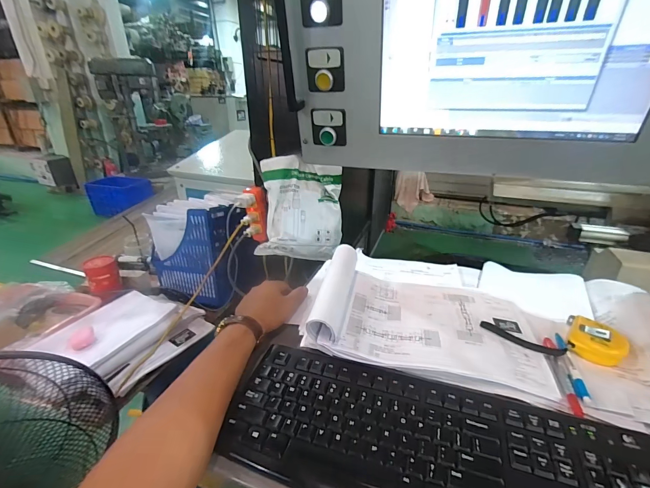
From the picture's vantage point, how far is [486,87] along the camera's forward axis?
0.44 meters

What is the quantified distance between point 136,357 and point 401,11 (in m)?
0.90

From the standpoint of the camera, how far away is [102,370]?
0.75 m

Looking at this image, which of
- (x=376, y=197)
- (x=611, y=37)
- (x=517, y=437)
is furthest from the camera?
(x=376, y=197)

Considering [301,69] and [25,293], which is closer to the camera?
[301,69]

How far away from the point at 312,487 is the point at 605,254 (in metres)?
1.55

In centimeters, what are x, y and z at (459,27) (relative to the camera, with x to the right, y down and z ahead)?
(17.5, -28.1, 41.8)

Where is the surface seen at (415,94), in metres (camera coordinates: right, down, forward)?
(0.135, -0.221, 0.478)

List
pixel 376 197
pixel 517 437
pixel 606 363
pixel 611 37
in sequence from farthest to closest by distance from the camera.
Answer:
pixel 376 197, pixel 606 363, pixel 611 37, pixel 517 437

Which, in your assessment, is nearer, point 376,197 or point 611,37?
point 611,37

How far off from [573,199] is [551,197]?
4.67 inches

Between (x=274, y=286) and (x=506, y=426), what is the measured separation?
1.208ft

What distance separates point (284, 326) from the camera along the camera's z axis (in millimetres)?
517

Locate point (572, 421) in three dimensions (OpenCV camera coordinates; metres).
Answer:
(0.266, 0.191, 0.340)

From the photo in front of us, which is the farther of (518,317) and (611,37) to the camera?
(518,317)

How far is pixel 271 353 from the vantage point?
44.7cm

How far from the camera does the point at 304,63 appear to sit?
0.50 meters

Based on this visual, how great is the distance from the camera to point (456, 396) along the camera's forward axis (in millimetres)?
366

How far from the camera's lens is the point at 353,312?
1.581 ft

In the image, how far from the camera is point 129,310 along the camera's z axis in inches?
37.57

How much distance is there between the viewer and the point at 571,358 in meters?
0.42

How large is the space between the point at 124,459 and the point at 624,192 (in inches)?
97.84

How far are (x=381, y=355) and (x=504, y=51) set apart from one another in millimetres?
425
